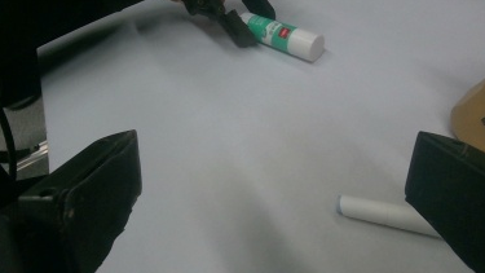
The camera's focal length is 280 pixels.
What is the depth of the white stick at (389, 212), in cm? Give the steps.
Physical size ≈ 1.2 cm
Opposite edges: (387, 225), (392, 204)
Size in the image = √((392 - 387)² + (225 - 204)²) = 22 px
Distance from the camera = focal length · physical size / size in the image = 280 · 1.2 / 22 = 15.3 cm
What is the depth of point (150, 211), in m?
0.20
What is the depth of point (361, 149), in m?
0.20
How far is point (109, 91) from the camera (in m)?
0.30
